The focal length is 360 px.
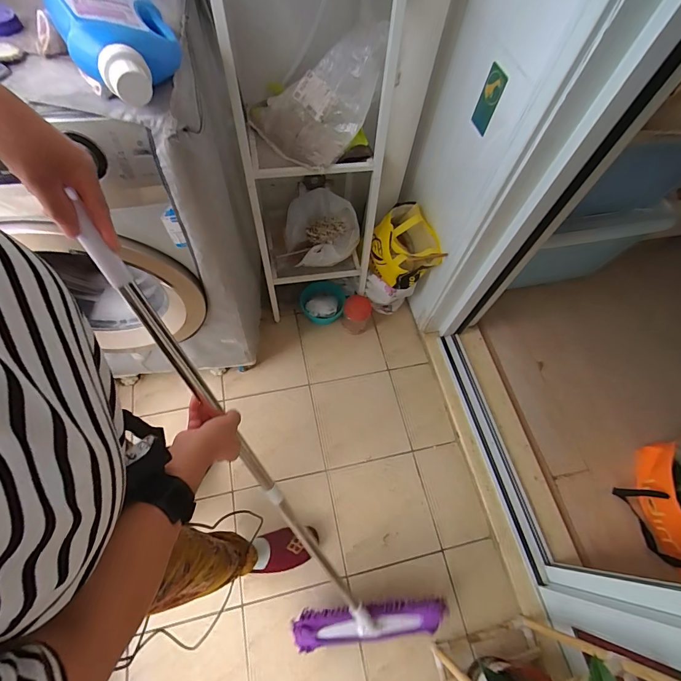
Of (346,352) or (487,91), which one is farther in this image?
(346,352)

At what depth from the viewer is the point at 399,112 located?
1030 millimetres

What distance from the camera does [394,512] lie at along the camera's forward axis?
115.6 cm

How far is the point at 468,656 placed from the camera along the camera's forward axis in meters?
0.97

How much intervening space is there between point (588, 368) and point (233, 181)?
4.663 feet

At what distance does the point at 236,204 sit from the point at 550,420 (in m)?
1.27

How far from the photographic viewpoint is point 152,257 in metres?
0.68

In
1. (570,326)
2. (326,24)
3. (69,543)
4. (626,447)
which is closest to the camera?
(69,543)

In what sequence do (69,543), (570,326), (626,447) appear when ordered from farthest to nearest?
(570,326), (626,447), (69,543)

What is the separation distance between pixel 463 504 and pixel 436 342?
0.56 m

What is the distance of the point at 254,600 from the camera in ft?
3.34

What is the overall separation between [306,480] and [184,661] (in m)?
0.54

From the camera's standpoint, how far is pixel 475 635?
0.99 m

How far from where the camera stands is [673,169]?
119.0cm

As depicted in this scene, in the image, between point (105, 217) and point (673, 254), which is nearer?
point (105, 217)

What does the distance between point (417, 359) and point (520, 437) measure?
44.5cm

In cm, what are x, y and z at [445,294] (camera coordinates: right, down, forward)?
(36.9, -16.2, 127.0)

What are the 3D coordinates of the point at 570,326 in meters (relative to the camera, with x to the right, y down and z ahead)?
(0.935, -0.056, 1.477)

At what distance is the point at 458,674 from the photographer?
821mm

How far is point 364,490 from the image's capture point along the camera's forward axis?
1177 mm

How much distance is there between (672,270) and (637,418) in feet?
2.38

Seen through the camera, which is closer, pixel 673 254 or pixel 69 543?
pixel 69 543

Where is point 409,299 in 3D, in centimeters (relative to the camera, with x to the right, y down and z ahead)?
(26.4, -15.6, 138.4)
